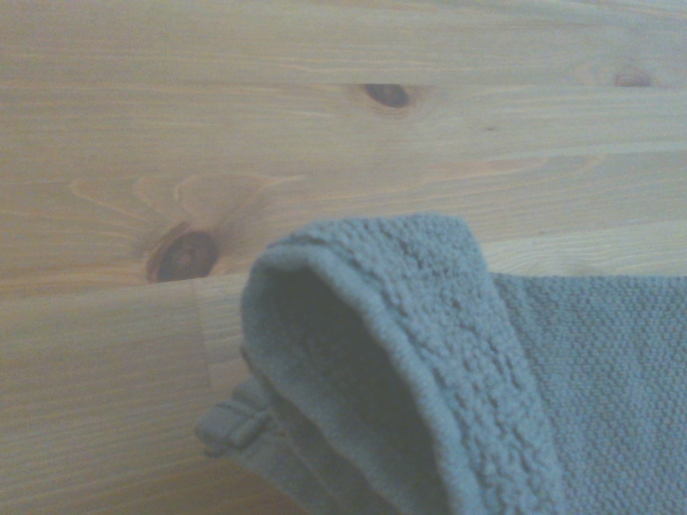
* **nearer to lens (pixel (151, 79) / pixel (571, 113)):** pixel (151, 79)
* **direct distance pixel (59, 349)–pixel (151, 79):** 124 mm
* **depth of pixel (59, 349):** 237 mm
* **pixel (444, 23)/pixel (62, 412) closer to camera:** pixel (62, 412)
* **pixel (409, 73) distance to camera:** 348 mm
* **estimated depth of pixel (402, 138):** 332 mm
